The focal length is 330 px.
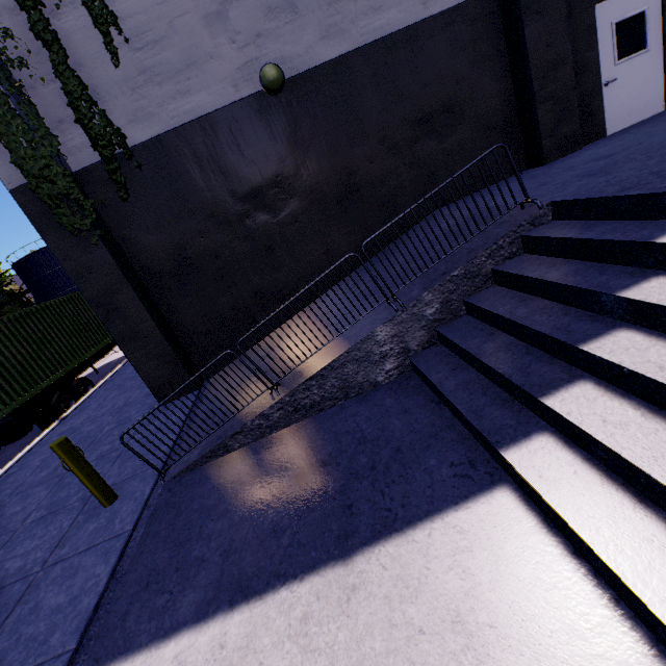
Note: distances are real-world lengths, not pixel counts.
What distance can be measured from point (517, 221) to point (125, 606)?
6322 mm

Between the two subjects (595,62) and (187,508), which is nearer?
(187,508)

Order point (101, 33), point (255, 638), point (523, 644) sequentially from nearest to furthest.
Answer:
point (523, 644), point (255, 638), point (101, 33)

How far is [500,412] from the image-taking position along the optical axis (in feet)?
10.6

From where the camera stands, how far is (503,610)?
2090mm

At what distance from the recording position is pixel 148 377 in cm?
741

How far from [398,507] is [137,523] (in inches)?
136

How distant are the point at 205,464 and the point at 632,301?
5.31 m

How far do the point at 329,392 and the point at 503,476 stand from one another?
249 centimetres

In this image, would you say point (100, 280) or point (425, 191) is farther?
point (425, 191)

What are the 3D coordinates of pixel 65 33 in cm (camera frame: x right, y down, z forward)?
(-468, -522, 581)

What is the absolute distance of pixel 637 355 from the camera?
2535 mm

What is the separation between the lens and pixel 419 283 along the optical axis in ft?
16.2

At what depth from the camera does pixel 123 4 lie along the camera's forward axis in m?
5.81

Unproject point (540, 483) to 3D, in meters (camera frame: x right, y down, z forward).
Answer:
(1.53, 1.11, 2.46)

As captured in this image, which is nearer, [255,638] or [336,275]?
[255,638]

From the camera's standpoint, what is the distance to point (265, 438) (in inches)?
191

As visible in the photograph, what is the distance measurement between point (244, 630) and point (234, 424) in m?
2.70

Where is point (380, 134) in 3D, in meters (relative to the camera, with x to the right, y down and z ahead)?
(1.00, -4.20, 7.06)

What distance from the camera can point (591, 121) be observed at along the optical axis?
7.35m

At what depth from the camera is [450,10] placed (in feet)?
21.5

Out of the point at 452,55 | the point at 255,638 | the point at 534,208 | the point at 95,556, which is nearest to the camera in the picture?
the point at 255,638

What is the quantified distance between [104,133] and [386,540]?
8.04 meters
